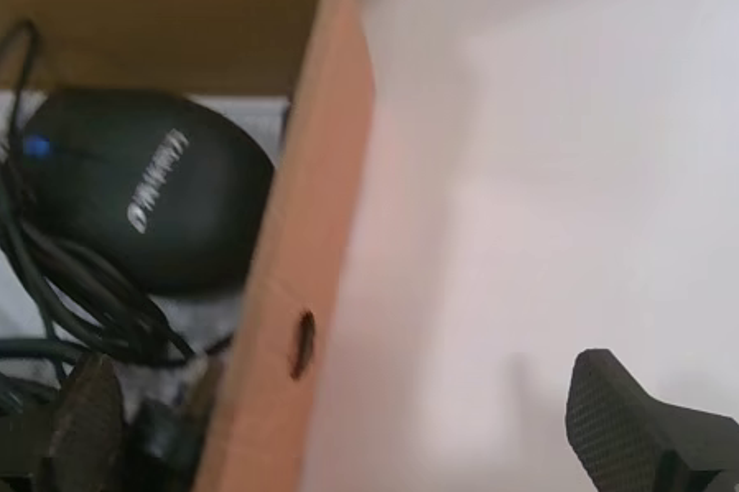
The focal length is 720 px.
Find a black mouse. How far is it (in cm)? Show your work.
Location: (147, 173)
Opposite edges: (116, 264), (164, 93)
Span in the image = sqrt((164 - 116)^2 + (264 - 93)^2) = 178 px
Physical span: about 5.4 cm
Depth = focal length * physical span / span in the image = 720 * 5.4 / 178 = 21.8 cm
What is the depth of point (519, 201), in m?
0.208
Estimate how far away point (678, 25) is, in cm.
20.7
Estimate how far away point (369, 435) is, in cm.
20.7
